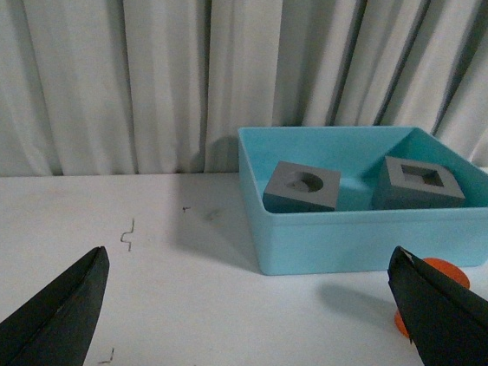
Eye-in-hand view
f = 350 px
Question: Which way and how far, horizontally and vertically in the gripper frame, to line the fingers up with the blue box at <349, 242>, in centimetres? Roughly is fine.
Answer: 15 cm to the right, then 19 cm down

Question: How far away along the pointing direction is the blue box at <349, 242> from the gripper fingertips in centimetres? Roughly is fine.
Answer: Around 23 cm

